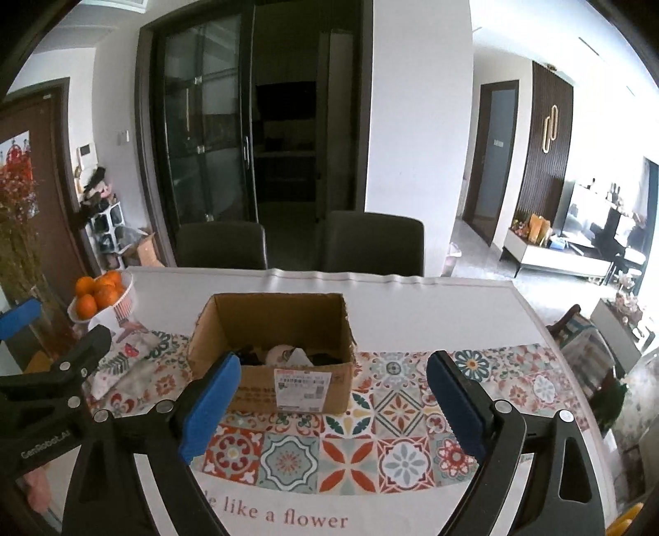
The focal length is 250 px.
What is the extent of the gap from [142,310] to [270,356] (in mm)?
460

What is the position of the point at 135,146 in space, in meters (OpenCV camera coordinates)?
(-1.407, -0.973, 1.192)

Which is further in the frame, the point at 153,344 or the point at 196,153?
the point at 196,153

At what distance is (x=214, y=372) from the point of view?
93mm

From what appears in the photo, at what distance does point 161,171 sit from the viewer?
1409 mm

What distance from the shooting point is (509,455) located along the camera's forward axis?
4.7cm

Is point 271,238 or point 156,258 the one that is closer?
point 156,258

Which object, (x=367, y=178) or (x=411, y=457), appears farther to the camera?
(x=367, y=178)

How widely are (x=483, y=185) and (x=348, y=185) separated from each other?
2.673m

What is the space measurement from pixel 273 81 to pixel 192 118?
1950 millimetres

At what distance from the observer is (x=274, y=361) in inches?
17.46

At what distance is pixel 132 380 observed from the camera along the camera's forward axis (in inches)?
15.66

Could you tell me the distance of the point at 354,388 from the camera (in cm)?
44.4

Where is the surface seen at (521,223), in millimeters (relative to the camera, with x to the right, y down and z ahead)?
(1984, -634, 2087)

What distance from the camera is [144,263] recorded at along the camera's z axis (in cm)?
156.1

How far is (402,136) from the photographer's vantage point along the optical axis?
1212mm

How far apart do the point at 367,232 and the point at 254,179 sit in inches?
39.81

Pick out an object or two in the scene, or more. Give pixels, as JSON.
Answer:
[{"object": "tablecloth", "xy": [288, 515]}]
